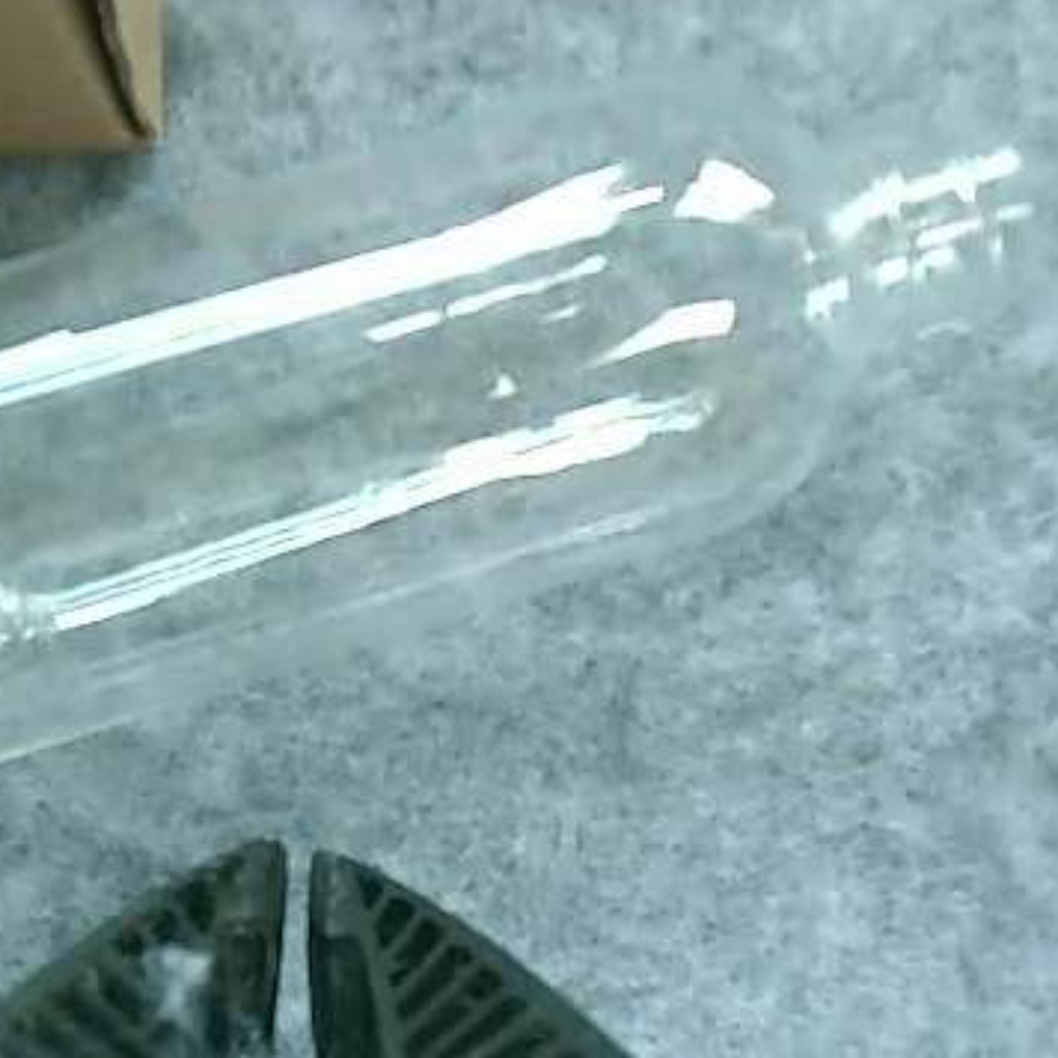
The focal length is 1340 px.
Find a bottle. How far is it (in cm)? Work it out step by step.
Position in the image: (46, 497)
Edges: (317, 174), (452, 605)
Size in pixels = sqrt((452 - 317)^2 + (605 - 174)^2) = 452 px
Physical size: about 5.0 cm
Distance = focal length * physical size / size in pixels = 1340 * 5.0 / 452 = 14.8 cm
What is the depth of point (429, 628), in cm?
13.9
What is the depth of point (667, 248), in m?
0.14
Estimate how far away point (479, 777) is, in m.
0.14
